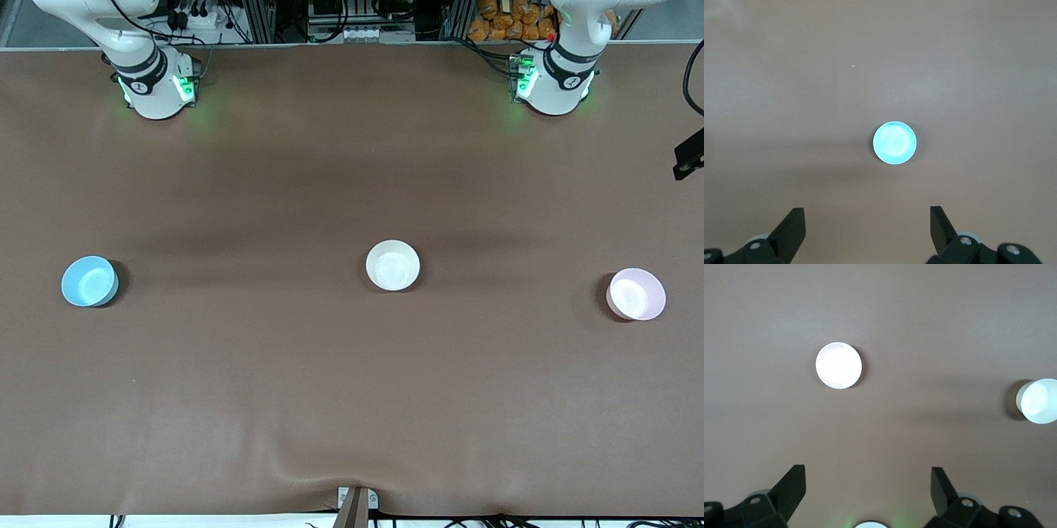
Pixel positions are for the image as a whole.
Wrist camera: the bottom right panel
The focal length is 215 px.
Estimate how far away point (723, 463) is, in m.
0.661
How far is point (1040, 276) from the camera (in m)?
0.532
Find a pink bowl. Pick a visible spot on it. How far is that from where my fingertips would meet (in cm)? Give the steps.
Where the fingertips would meet: pixel (868, 478), depth ≈ 16.4 cm
Pink bowl: pixel (837, 365), depth ≈ 59.0 cm
Ahead = object depth − fingertip depth = 59.0 − 16.4 = 42.6 cm
Right of the fingertips ≈ -11.2 cm
Down from the fingertips ≈ -15.2 cm
Total distance = √(ahead² + right² + down²) = √(42.6² + (-11.2)² + (-15.2)²) = 46.6 cm
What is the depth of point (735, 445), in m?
0.648
